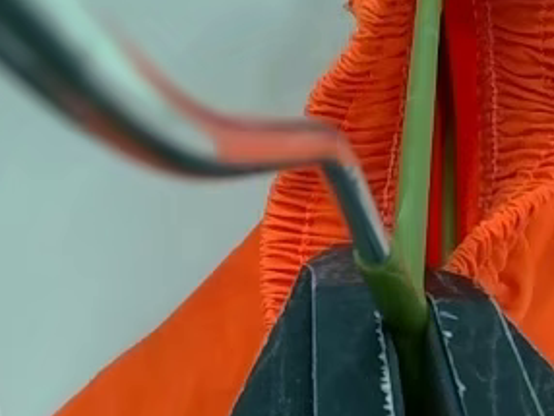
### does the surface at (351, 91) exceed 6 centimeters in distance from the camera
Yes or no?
yes

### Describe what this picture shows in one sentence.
Dark gripper fingers are close together around a green strip or tube in front of gathered orange fabric, with a bent, shiny metal rod reaching in from the upper left.

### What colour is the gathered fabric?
The gathered fabric is bright orange.

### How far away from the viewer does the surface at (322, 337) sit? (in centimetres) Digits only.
6.9

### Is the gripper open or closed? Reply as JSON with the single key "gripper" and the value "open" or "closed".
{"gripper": "closed"}

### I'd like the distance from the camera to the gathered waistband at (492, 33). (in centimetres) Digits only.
12.0

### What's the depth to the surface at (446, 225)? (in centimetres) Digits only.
11.5

